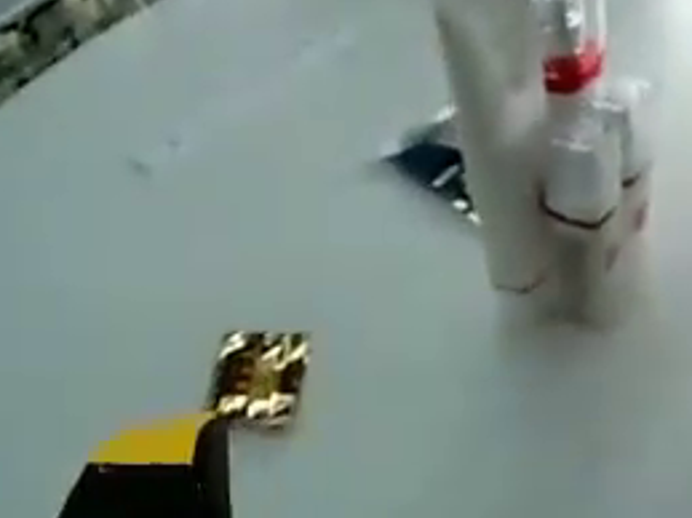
Prompt: Let me know the depth of pixel (682, 201). (Unit: inches) Return JSON.
Response: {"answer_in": 12.1}

Prompt: Depth of pixel (124, 33) from the viewer in inches? Return JSON.
Response: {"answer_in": 35.4}

Prompt: please estimate depth for pixel (284, 172)
(Unit: inches) Return JSON.
Response: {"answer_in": 17.7}

Prompt: Tell me which of pixel (244, 137) and pixel (500, 263) is more distant from the lens. Return JSON.
Response: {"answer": "pixel (244, 137)"}

